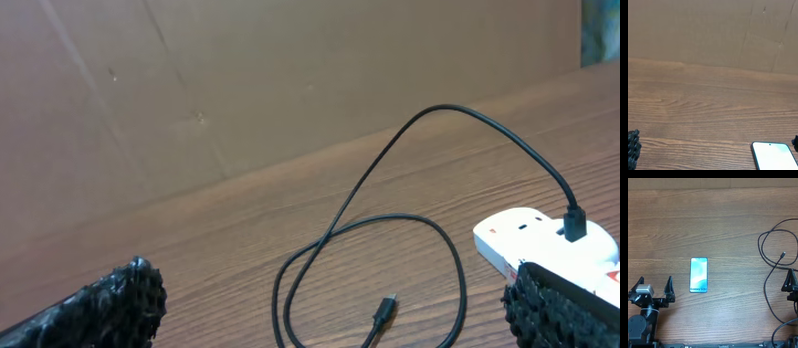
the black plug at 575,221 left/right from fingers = right: 15.6 cm
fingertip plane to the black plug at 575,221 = 12.6 cm
